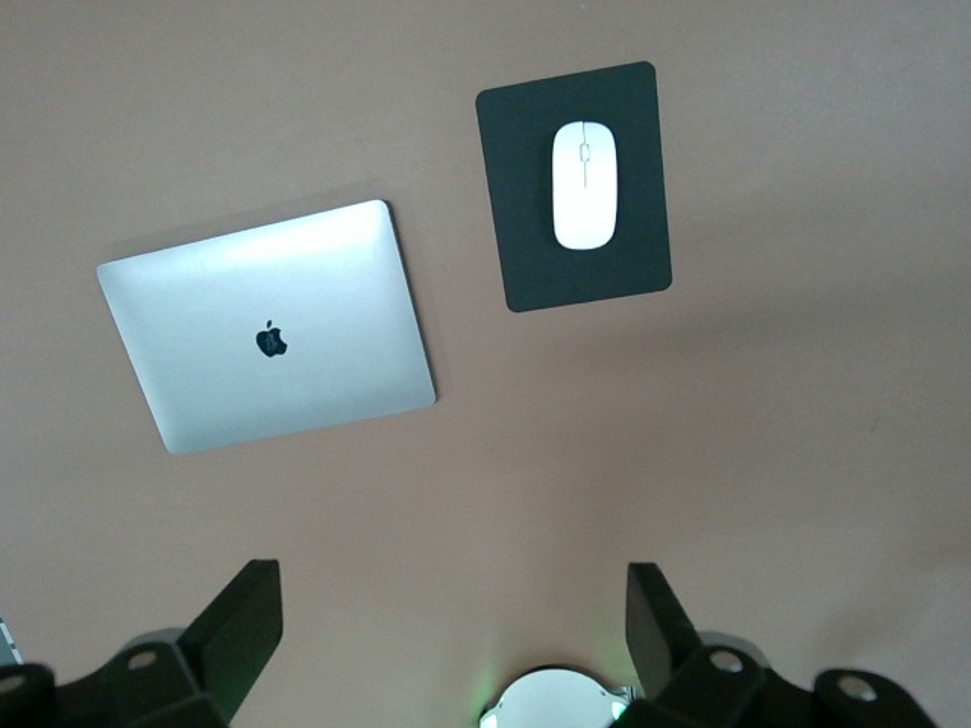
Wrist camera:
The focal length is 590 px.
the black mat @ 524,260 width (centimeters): 16.6
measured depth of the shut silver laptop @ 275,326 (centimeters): 59.6
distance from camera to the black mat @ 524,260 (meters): 0.579
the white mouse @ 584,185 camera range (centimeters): 53.3
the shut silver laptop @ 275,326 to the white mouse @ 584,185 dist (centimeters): 33.4
